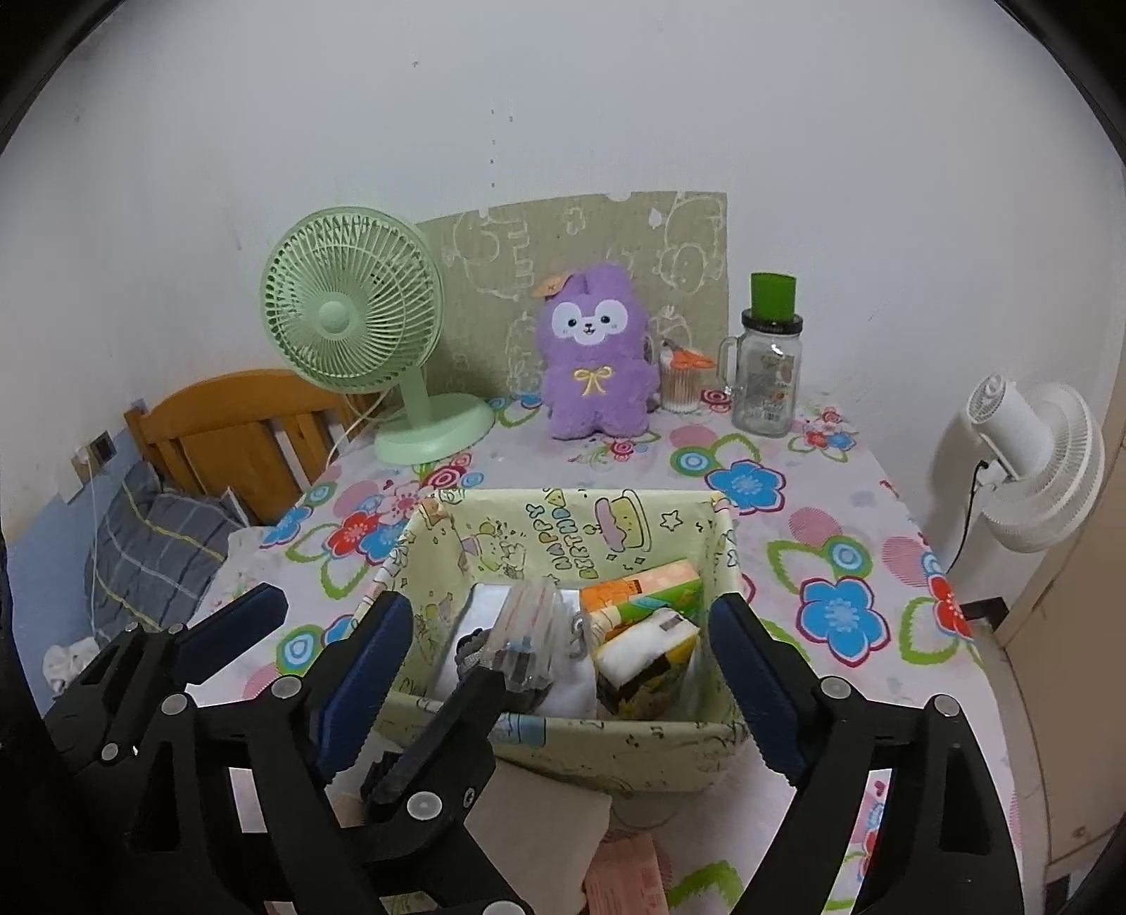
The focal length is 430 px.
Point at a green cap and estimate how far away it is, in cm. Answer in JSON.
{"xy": [772, 291], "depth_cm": 38.5}
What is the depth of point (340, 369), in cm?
41.2
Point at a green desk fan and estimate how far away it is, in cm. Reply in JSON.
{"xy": [350, 284], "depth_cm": 35.4}
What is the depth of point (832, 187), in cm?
39.0
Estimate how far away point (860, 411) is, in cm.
56.7
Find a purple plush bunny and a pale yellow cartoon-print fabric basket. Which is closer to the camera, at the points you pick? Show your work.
Purple plush bunny: at (599, 379), depth: about 48.1 cm
Pale yellow cartoon-print fabric basket: at (463, 538), depth: about 30.4 cm
Comparison: 30.4 < 48.1
Closer to the camera: pale yellow cartoon-print fabric basket
